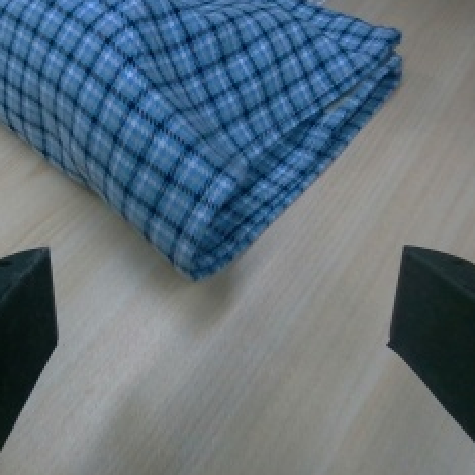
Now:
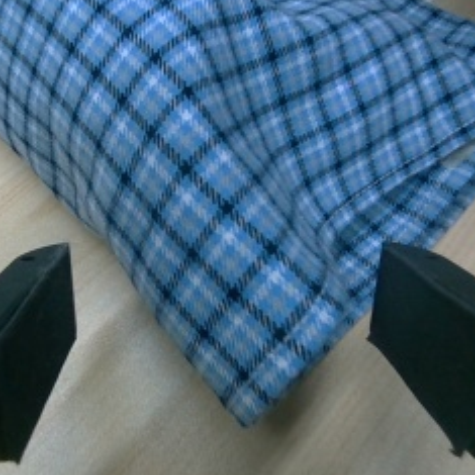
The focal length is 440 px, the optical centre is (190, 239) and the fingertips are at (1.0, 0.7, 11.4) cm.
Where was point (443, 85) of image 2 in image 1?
[317, 56]
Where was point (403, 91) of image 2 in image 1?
[287, 61]
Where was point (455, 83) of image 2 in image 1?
[325, 54]
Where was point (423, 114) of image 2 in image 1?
[304, 76]
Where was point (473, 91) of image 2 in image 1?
[339, 59]
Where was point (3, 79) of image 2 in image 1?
[1, 73]
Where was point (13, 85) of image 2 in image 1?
[10, 76]
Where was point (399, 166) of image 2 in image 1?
[292, 114]
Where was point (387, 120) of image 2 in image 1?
[277, 81]
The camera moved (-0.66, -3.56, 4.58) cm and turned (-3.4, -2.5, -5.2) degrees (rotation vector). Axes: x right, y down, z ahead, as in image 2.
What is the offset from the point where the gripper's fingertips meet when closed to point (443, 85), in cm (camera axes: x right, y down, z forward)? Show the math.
Same point in image 1: (317, 56)
Lens distortion: small
Corrected for the turn = (317, 56) rotated by (3.4, 2.5, 5.2) degrees = (360, 35)
Disparity in x = 360 - 443 = -83 px
Pixels from centre = 360 - 190 = 170 px
Depth = (focal length * move right - pixels from centre * move ahead) / disparity = (440 * (-0.66) - 170 * 4.58) / (-83) = (-290.4 - 778.6) / (-83) = -1069 / (-83) = 12.9 cm
Right of the camera = (x - centre x) * depth / focal length = (443 - 190) * 12.9 / 440 = 7.4 cm
Down from the camera = (y - centre y) * depth / focal length = (85 - 239) * 12.9 / 440 = -4.5 cm
Offset = (right, down, depth) - fingertips = (7.4, -4.5, 12.9) - (1.0, 0.7, 11.4) = (6.4, -5.2, 1.5) cm
If I closed now, would that point be between the fingertips? no
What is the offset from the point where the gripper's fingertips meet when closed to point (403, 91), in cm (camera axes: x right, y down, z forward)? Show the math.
Same point in image 1: (287, 61)
Lens distortion: small
Corrected for the turn = (287, 61) rotated by (3.4, 2.5, 5.2) degrees = (328, 38)
Disparity in x = 328 - 403 = -75 px
Pixels from centre = 328 - 190 = 138 px
Depth = (focal length * move right - pixels from centre * move ahead) / disparity = (440 * (-0.66) - 138 * 4.58) / (-75) = (-290.4 - 632.04) / (-75) = -922.44 / (-75) = 12.3 cm
Right of the camera = (x - centre x) * depth / focal length = (403 - 190) * 12.3 / 440 = 6.0 cm
Down from the camera = (y - centre y) * depth / focal length = (91 - 239) * 12.3 / 440 = -4.1 cm
Offset = (right, down, depth) - fingertips = (6.0, -4.1, 12.3) - (1.0, 0.7, 11.4) = (5.0, -4.8, 0.9) cm
If I closed now, would that point be between the fingertips? no
